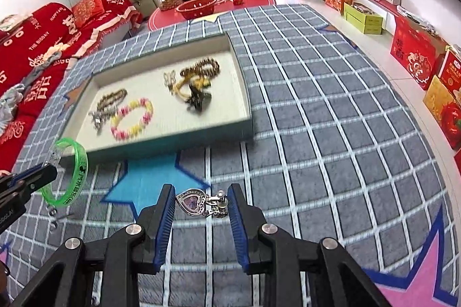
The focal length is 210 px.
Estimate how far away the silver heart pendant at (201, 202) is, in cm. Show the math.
Physical span ≈ 1.6 cm
Opposite edges: (201, 216), (202, 190)
Span in pixels = √((202 − 201)² + (216 − 190)²) = 26 px
Distance from the camera = focal length × physical span ÷ span in pixels = 210 × 1.6 ÷ 26 = 12.9 cm
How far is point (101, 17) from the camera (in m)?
1.57
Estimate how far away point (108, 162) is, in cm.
25.7
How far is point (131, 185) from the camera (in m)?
0.23
